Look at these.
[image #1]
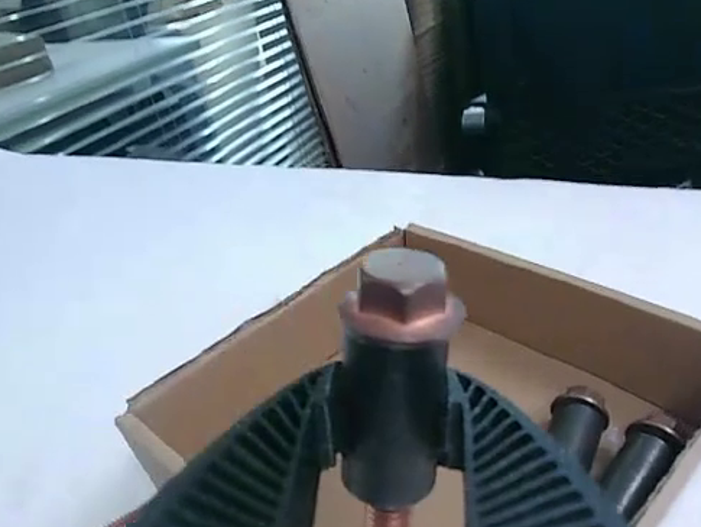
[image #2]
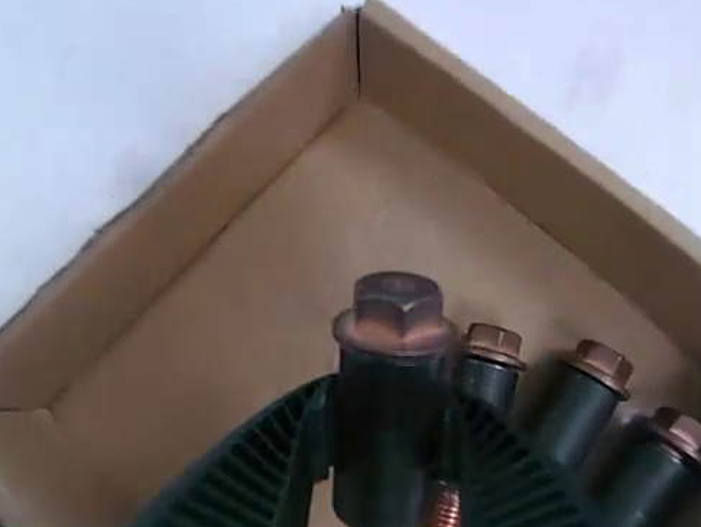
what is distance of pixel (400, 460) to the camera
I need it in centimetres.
11.9 cm
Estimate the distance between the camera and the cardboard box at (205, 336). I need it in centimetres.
20.7 cm
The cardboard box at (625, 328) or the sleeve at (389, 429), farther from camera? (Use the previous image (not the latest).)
The cardboard box
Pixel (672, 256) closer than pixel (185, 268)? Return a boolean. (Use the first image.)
True
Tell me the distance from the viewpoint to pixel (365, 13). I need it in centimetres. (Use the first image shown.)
133.3 cm
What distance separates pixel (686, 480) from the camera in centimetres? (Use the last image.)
16.3 cm
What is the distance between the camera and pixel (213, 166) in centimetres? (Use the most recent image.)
18.3 cm
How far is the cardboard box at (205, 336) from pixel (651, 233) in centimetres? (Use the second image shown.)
13.3 cm
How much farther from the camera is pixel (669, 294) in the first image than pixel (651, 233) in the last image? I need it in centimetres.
15.9 cm
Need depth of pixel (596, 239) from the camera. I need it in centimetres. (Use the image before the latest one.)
38.1 cm
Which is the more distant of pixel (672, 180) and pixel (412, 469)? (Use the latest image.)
Pixel (672, 180)
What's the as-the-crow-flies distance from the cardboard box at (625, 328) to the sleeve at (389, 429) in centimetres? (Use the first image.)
16.3 cm
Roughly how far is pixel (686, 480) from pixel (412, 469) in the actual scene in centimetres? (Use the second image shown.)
8.9 cm
